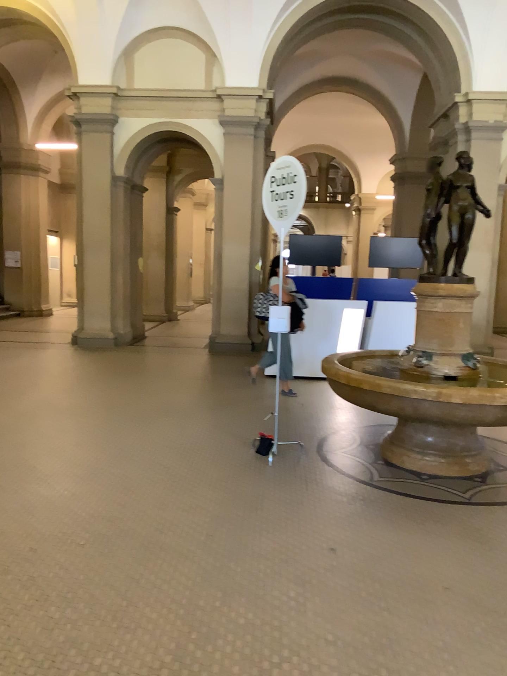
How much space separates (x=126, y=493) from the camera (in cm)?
382

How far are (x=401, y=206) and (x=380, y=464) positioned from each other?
2250 mm

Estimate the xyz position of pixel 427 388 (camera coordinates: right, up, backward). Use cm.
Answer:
(126, -41, -404)

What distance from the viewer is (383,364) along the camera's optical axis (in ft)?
15.3

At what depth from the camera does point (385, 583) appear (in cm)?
284

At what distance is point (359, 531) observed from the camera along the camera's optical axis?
3406mm

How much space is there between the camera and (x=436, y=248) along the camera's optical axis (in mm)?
4645

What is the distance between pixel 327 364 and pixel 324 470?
0.85m

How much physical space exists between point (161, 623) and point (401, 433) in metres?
2.79

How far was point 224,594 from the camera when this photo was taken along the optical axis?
2.70m

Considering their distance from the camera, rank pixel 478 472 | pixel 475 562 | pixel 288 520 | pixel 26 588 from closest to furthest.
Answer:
pixel 26 588
pixel 475 562
pixel 288 520
pixel 478 472

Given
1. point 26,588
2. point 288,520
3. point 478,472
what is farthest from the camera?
point 478,472

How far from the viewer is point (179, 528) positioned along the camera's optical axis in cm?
336

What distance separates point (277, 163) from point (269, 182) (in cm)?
17

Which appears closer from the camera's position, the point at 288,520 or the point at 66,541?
the point at 66,541

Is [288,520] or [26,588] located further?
[288,520]

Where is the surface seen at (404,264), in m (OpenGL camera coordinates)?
(1.30, 0.57, -4.82)

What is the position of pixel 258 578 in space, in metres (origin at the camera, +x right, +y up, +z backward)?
(0.03, -1.26, -2.85)

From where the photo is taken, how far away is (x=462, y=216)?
4.58 m

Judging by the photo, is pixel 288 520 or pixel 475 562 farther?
pixel 288 520

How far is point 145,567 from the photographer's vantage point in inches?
115

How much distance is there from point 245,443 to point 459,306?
216cm

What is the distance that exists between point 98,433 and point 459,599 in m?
3.31
